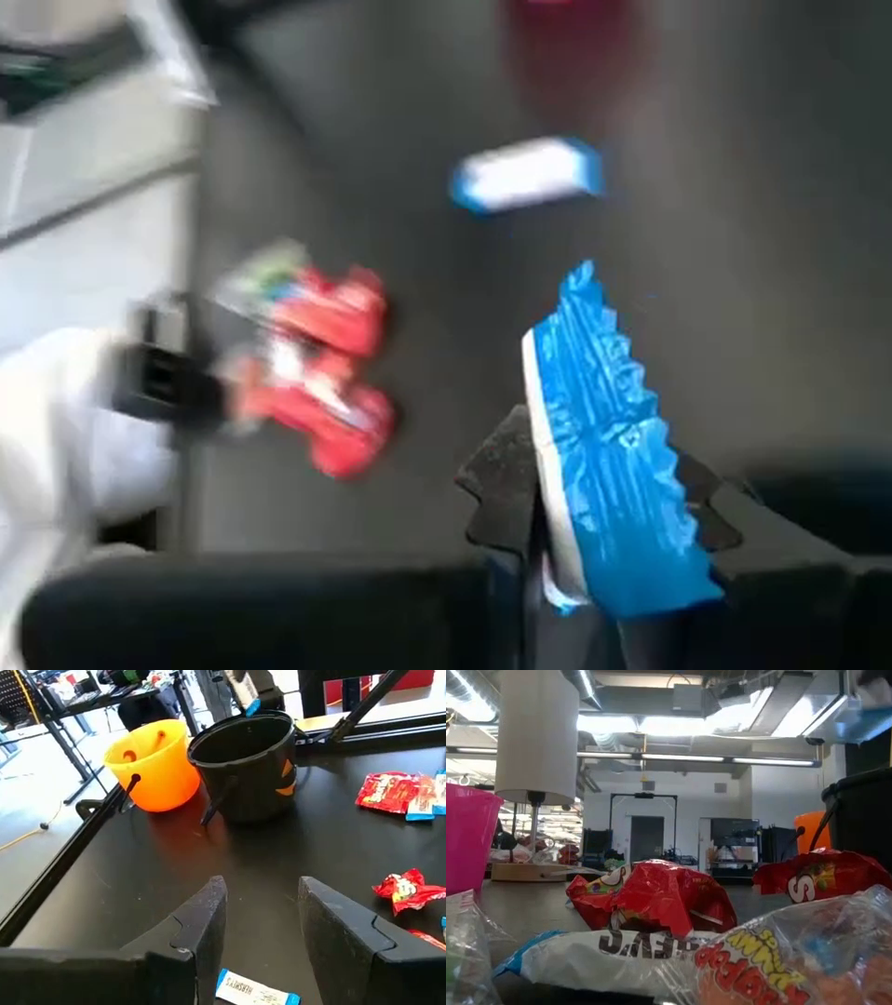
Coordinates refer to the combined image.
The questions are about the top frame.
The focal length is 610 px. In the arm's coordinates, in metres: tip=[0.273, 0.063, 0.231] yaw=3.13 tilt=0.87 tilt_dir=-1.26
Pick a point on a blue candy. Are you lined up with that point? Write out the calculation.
Blue candy: at (610, 447)
Spot straight below the gripper: (568, 434)
Gap right in the image ≈ 0.013 m
Gap up in the image ≈ -0.012 m
Image right, in the arm's axes = (cos(yaw), sin(yaw)) = (cos(3.13), sin(3.13)) = (-1.000, 0.012)
Image up, in the arm's axes = (-sin(yaw), cos(yaw)) = (-0.012, -1.000)
Move = gap right · image right + gap up · image up = 0.013 · (-1.000, 0.012) + (-0.012) · (-0.012, -1.000) = (-0.013, 0.012) m
Target = tip + move = (0.273, 0.063) + (-0.013, 0.012) = (0.260, 0.075) m
Distance to move = √((-0.013)² + 0.012²) = 0.018 m
Lined up (within 0.02 m)? 0.018 < 0.02, so yes
